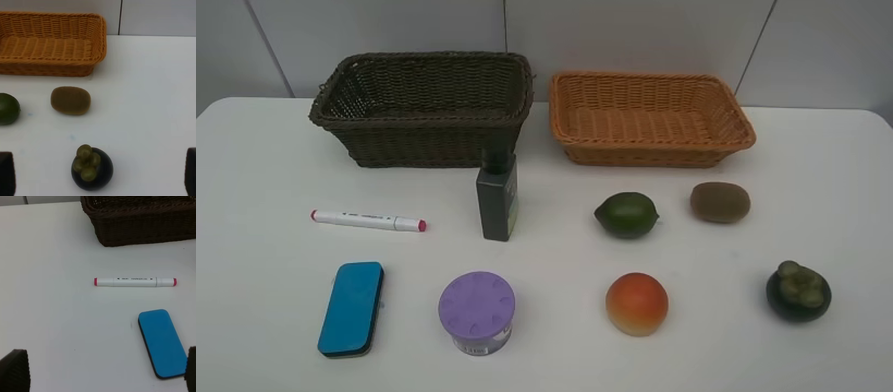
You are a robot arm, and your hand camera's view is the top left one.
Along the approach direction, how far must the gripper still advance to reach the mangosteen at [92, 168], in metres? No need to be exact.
about 0.18 m
